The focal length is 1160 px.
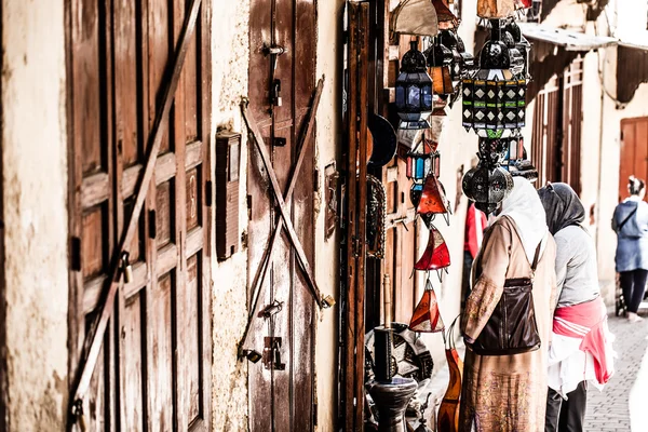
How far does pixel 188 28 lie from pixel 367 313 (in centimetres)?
446

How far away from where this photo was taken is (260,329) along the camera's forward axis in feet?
17.4

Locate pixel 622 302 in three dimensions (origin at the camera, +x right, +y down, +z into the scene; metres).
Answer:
(3.56, 1.04, 13.78)

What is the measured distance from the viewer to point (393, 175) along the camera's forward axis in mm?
8211

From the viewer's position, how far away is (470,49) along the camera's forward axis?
10664mm

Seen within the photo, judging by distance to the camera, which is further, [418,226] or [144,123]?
[418,226]

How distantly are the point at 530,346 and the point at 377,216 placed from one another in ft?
4.16

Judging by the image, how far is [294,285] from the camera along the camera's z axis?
5906 mm

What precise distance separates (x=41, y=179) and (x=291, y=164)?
2.84 m

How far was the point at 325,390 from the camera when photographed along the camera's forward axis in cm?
677

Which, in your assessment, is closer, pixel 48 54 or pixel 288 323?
pixel 48 54

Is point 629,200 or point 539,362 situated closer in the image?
point 539,362

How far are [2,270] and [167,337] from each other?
1.24 metres

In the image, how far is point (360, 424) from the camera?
686cm

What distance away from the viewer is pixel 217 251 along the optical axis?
4602mm

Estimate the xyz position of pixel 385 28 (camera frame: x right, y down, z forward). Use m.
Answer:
(0.37, -1.13, 7.00)

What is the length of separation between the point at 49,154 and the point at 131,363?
853 millimetres

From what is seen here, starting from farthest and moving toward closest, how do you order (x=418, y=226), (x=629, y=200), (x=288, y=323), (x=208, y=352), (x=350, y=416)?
(x=629, y=200)
(x=418, y=226)
(x=350, y=416)
(x=288, y=323)
(x=208, y=352)

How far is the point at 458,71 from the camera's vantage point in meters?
8.05

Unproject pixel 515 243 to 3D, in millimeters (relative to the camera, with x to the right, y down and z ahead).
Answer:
(1172, 168, 7062)

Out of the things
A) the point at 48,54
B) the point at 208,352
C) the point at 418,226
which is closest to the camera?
the point at 48,54

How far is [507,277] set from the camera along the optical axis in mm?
7090

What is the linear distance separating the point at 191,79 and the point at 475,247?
7363mm
